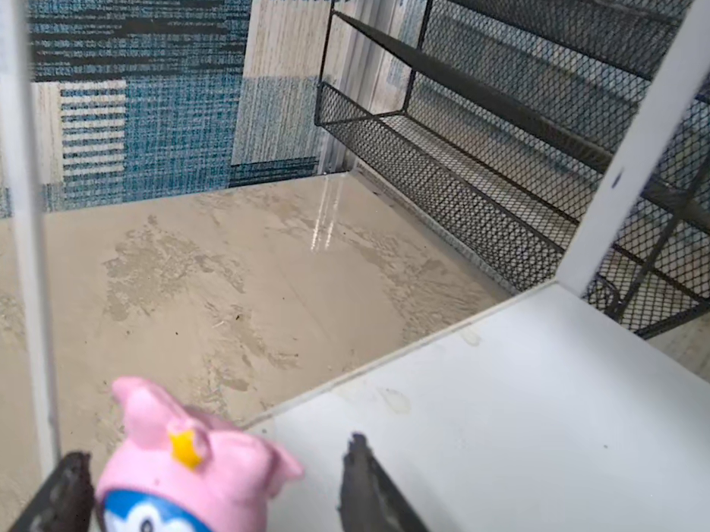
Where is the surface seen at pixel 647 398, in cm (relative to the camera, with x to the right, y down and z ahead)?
(8.6, 3.6, 19.7)

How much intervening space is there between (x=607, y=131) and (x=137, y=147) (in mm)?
448

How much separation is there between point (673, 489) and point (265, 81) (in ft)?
1.75

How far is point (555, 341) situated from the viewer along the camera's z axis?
207mm

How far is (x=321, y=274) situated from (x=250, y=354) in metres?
0.12

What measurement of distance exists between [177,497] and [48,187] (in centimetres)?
53.6

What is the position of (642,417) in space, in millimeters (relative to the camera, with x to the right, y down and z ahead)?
(81, 40, 189)

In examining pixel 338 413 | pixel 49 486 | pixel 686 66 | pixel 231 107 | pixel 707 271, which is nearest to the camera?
pixel 49 486

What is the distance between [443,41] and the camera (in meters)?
0.56

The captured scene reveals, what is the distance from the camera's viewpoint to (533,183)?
0.53m

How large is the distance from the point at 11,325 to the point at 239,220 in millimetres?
241

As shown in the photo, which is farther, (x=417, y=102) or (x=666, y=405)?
(x=417, y=102)

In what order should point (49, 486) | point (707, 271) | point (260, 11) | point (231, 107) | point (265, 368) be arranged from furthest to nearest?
point (231, 107)
point (260, 11)
point (707, 271)
point (265, 368)
point (49, 486)

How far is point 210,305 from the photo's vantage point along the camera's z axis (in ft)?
1.35

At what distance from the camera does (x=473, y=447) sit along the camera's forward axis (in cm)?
16.0

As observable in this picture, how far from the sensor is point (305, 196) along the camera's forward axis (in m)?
0.59

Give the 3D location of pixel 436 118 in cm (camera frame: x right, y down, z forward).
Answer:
(8.2, -15.3, 58.9)

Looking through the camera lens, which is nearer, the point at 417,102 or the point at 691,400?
the point at 691,400

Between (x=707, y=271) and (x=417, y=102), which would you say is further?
(x=417, y=102)

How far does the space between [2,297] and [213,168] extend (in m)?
0.32

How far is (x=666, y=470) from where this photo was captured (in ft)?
0.57

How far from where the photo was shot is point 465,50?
1.809 feet

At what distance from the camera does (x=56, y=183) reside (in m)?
0.50
